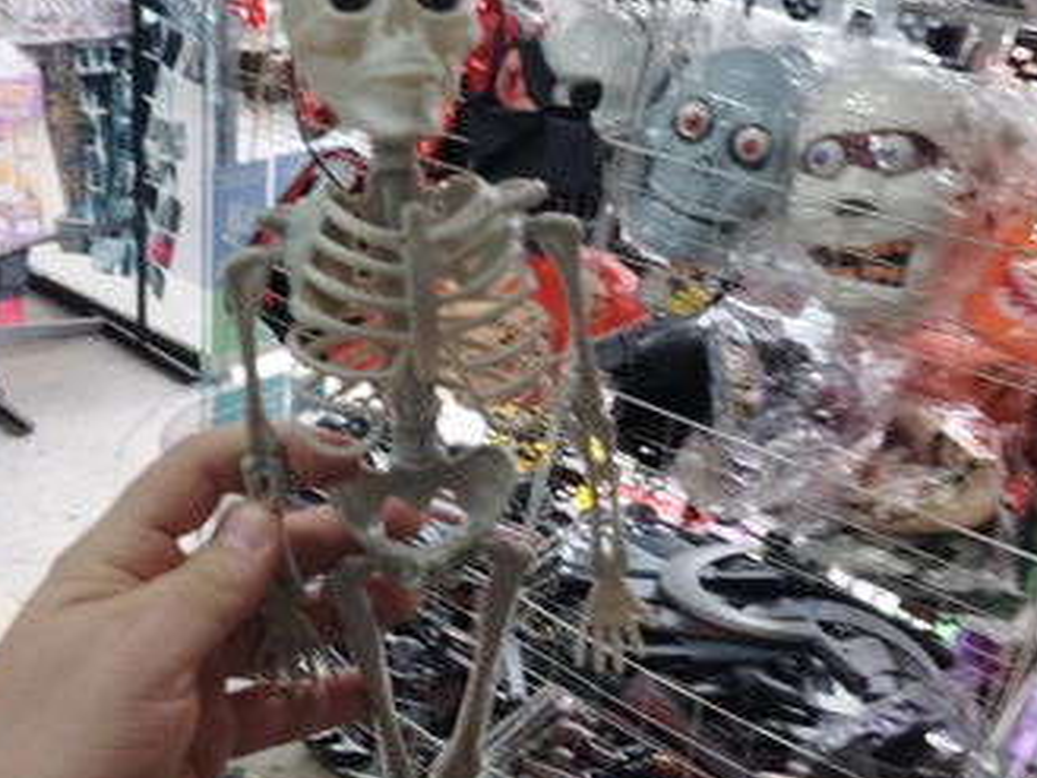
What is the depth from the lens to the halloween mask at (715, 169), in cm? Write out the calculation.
Opposite edges: (736, 43), (689, 270)
Actual size across the view ≈ 27.9 cm
Apparent size = √((736 − 689)² + (270 − 43)²) = 232 px
Focal length ≈ 1170 px
Distance from the camera = focal length × actual size ÷ apparent size = 1170 × 27.9 ÷ 232 = 140.7 cm
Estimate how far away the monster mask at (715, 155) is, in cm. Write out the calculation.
Opposite edges: (736, 43), (690, 270)
Actual size across the view ≈ 27.9 cm
Apparent size = √((736 − 690)² + (270 − 43)²) = 232 px
Distance from the camera = focal length × actual size ÷ apparent size = 1170 × 27.9 ÷ 232 = 140.7 cm
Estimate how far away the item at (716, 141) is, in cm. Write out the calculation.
Opposite edges: (736, 43), (689, 270)
Actual size across the view ≈ 28.0 cm
Apparent size = √((736 − 689)² + (270 − 43)²) = 232 px
Distance from the camera = focal length × actual size ÷ apparent size = 1170 × 28.0 ÷ 232 = 141.2 cm
